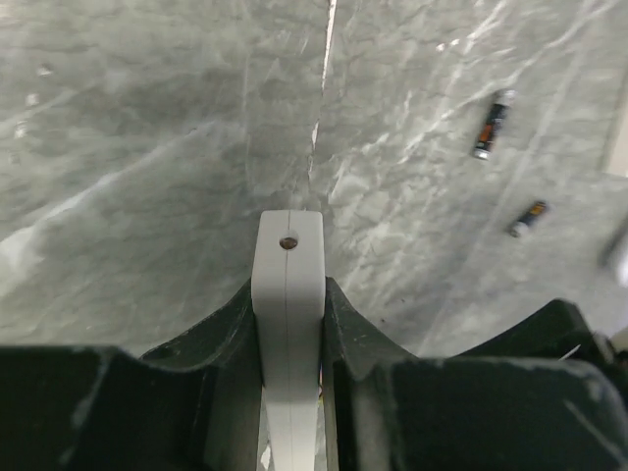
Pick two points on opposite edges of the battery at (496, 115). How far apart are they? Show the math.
Physical size ≈ 4.4 cm
Endpoints: (480, 158), (507, 89)
Size in pixels = √((507 - 480)² + (158 - 89)²) = 74 px
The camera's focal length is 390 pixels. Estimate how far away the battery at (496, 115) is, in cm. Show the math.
Distance = focal length × physical size / size in pixels = 390 × 4.4 / 74 = 23.2 cm
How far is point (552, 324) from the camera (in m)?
0.17
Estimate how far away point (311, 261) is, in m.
0.11
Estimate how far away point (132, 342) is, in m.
0.16
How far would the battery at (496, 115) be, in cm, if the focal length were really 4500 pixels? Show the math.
Distance = focal length × physical size / size in pixels = 4500 × 4.4 / 74 = 267.6 cm
